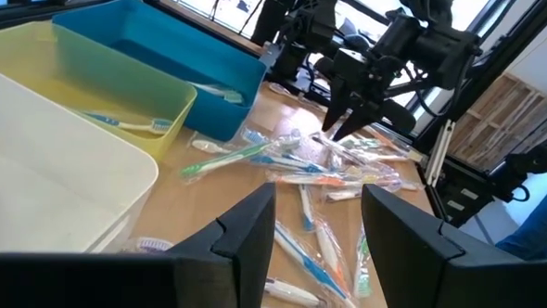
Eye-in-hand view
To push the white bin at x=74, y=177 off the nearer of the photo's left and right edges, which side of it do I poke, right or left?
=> Right
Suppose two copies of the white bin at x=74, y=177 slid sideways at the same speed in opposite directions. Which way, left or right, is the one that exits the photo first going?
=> Left
